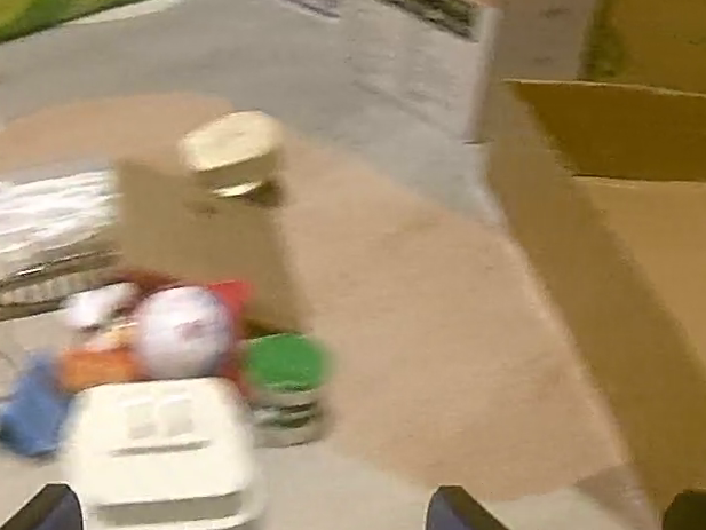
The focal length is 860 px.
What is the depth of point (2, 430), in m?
0.305
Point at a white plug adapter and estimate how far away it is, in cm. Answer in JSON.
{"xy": [167, 473], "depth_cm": 27.7}
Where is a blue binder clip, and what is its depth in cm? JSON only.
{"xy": [34, 419], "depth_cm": 30.6}
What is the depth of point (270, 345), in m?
0.324
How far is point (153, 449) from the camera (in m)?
0.283
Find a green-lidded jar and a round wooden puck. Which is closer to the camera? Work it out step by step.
Green-lidded jar: pixel (290, 384), depth ~ 31.1 cm
Round wooden puck: pixel (231, 152), depth ~ 42.7 cm
Comparison: 31.1 < 42.7
Closer: green-lidded jar
